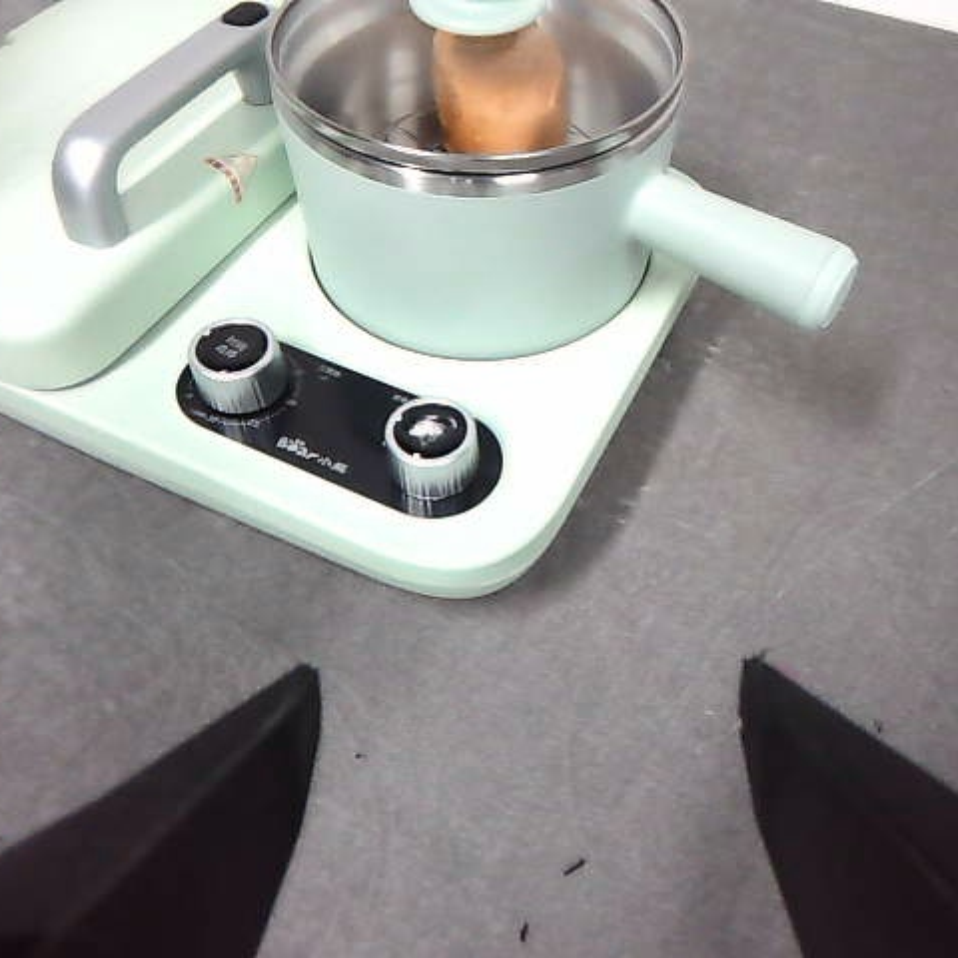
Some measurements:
Check whether the potato lies right of the TCP.
A: Yes
B: No
B
Along the gripper's pointing direction, would the potato lie beyond a 0.1 meters advance?
A: Yes
B: No
A
In image space from the wrist cam, does the gripper go up or down toward the potato?
A: down
B: up
B
